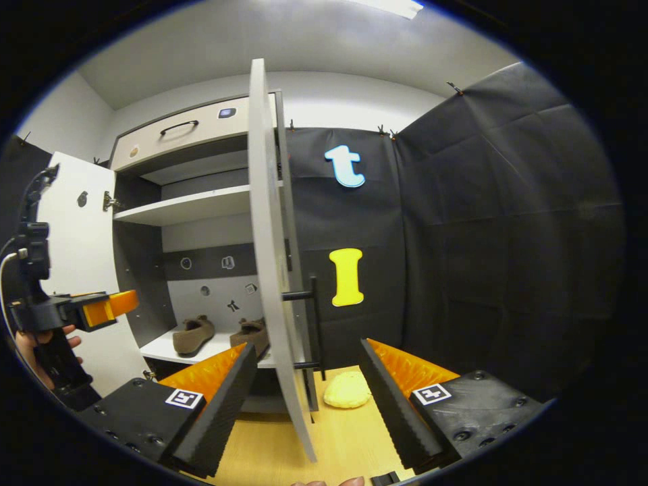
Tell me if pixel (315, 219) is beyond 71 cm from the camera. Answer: Yep.
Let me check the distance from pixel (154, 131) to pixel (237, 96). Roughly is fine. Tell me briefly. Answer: 26 cm
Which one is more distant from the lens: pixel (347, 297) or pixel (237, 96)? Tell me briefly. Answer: Pixel (347, 297) is more distant.
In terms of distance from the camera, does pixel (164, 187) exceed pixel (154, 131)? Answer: Yep.
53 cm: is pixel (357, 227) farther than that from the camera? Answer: Yep.
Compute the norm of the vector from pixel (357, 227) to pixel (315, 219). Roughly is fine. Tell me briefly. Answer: It comes to 22 cm.
